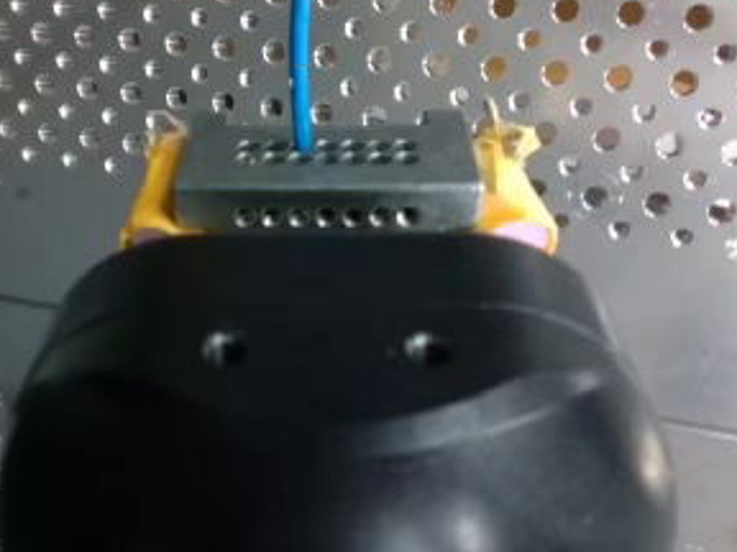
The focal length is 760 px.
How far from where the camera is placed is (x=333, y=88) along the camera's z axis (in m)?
0.284

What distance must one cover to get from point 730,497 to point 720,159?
126 mm

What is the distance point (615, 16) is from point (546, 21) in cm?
2.1

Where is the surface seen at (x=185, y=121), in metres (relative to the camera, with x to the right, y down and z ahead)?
(-0.073, -0.062, 0.301)

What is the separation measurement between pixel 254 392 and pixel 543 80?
222 mm

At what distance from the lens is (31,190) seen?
0.327 metres

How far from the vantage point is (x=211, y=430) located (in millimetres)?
69

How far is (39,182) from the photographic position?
325 mm

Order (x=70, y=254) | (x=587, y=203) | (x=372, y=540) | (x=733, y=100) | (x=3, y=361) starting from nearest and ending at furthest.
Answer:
(x=372, y=540) < (x=733, y=100) < (x=587, y=203) < (x=70, y=254) < (x=3, y=361)

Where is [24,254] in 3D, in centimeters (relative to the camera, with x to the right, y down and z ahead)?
(-15.7, -1.0, 33.8)

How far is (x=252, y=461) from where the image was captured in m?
0.067

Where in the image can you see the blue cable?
(305, 60)

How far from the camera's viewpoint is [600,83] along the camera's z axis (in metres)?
0.264

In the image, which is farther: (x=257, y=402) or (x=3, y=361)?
(x=3, y=361)

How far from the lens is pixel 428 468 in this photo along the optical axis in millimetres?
69

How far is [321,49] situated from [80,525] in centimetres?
23.7

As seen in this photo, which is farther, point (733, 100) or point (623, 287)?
point (623, 287)

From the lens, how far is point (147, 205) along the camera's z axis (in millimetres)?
122
